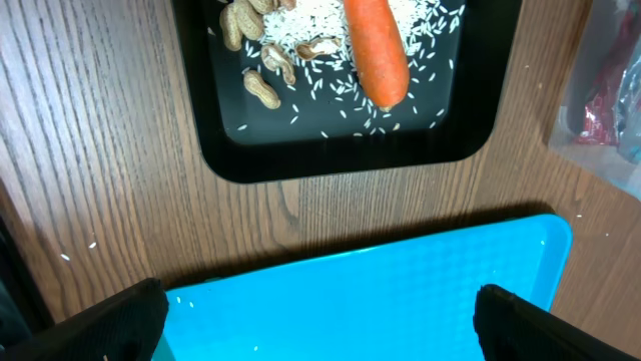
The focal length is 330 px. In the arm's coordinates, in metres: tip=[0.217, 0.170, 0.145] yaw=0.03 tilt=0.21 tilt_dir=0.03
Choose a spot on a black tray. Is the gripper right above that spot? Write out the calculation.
Black tray: at (276, 151)
Going straight down, the gripper lands at: (275, 136)
Offset right in the picture: about 0.001 m
Offset up in the picture: about -0.009 m
Picture right, in the arm's axes = (cos(yaw), sin(yaw)) = (cos(0.03), sin(0.03)) = (1.000, 0.030)
Picture up, in the arm's axes = (-sin(yaw), cos(yaw)) = (-0.030, 1.000)
Move = offset right * picture right + offset up * picture up = 0.001 * (1.000, 0.030) + (-0.009) * (-0.030, 1.000) = (0.001, -0.009) m
Target = tip + move = (0.217, 0.170) + (0.001, -0.009) = (0.218, 0.161) m
Distance to move = sqrt(0.001^2 + (-0.009)^2) = 0.009 m
Lined up (within 0.02 m)? 0.009 < 0.02, so yes
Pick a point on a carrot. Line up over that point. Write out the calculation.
Carrot: at (377, 43)
Going straight down, the gripper lands at: (275, 136)
Offset right in the picture: about 0.059 m
Offset up in the picture: about 0.062 m
Picture right, in the arm's axes = (cos(yaw), sin(yaw)) = (cos(0.03), sin(0.03)) = (1.000, 0.030)
Picture up, in the arm's axes = (-sin(yaw), cos(yaw)) = (-0.030, 1.000)
Move = offset right * picture right + offset up * picture up = 0.059 * (1.000, 0.030) + 0.062 * (-0.030, 1.000) = (0.057, 0.064) m
Target = tip + move = (0.217, 0.170) + (0.057, 0.064) = (0.274, 0.234) m
Distance to move = sqrt(0.057^2 + 0.064^2) = 0.086 m
Already lined up (within 0.02 m)? 0.086 >= 0.02, so no
